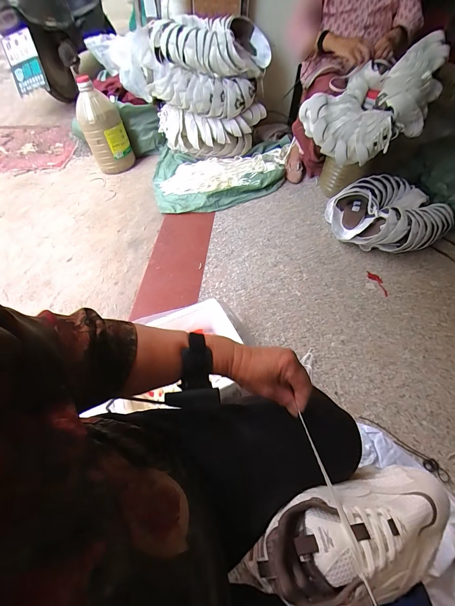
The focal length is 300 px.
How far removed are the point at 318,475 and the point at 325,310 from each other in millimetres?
742

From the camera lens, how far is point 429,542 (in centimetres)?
36.1

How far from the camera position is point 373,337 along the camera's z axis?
99.8 centimetres

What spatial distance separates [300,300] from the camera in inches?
42.44

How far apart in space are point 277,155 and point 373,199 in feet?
1.74

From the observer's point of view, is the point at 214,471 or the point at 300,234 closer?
the point at 214,471

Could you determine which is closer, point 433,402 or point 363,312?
point 433,402

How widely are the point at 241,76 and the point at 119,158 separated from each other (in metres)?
0.77

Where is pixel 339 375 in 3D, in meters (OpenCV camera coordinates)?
(0.339, 0.222, 0.919)

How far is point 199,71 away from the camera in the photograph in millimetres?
1204

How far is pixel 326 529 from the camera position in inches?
13.27

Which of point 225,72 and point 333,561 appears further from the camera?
point 225,72

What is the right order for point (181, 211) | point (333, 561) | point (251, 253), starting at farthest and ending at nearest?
point (181, 211), point (251, 253), point (333, 561)

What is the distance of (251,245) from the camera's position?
1226mm

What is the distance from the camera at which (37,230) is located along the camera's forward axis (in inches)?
55.71

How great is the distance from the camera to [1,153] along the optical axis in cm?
200.4

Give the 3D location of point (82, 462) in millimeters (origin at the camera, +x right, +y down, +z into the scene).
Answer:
(-101, 111, 210)

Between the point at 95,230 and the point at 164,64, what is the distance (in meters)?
0.80

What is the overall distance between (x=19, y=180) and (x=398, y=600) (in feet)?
7.26

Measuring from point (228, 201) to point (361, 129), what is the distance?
1.887ft

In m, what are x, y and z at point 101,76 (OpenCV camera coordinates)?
(-0.862, -1.552, 2.075)

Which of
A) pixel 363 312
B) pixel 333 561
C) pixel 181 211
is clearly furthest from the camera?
pixel 181 211

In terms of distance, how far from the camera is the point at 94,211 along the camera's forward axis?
4.798ft
